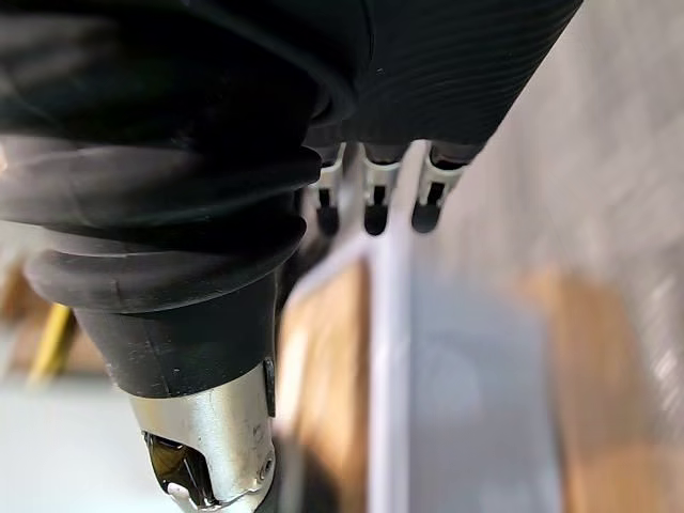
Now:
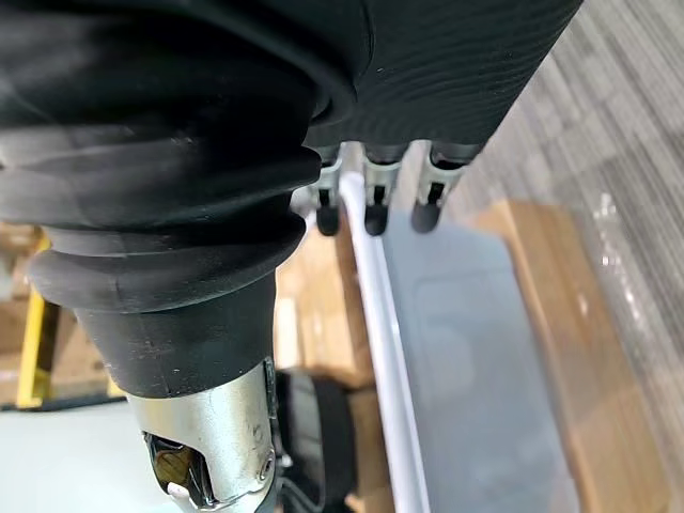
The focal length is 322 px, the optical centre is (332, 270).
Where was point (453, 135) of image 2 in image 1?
on the gripper
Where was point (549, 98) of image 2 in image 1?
hidden
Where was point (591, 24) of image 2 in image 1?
hidden
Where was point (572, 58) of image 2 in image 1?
hidden
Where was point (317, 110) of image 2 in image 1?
on the gripper
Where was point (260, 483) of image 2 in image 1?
on the gripper
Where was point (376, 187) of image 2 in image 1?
on the gripper
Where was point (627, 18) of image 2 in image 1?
hidden
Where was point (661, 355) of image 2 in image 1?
[564, 371]
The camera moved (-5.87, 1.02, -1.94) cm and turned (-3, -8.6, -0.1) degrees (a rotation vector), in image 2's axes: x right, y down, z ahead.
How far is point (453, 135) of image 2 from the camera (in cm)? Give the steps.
In image 1: it moves with the camera, so can't triangulate
Depth ~ 8.7 cm
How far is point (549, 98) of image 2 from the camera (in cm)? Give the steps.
In image 1: hidden, so can't triangulate
Depth ~ 76.8 cm
